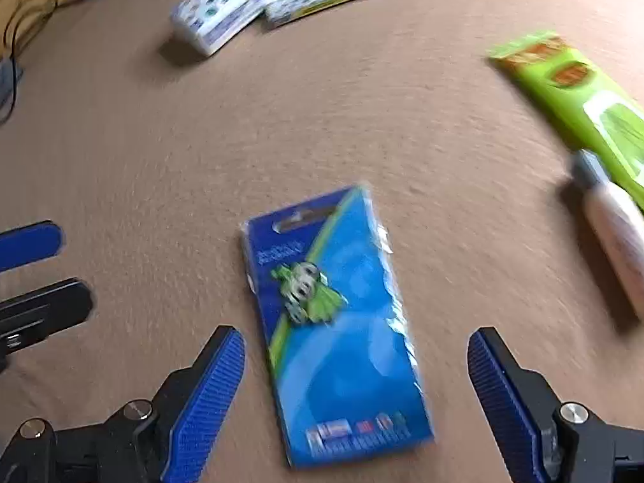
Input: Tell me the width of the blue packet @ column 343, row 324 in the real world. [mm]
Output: Roughly 59 mm.
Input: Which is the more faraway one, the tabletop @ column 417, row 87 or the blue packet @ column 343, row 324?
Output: The tabletop.
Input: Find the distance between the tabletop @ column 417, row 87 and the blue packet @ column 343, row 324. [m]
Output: Roughly 0.125 m.
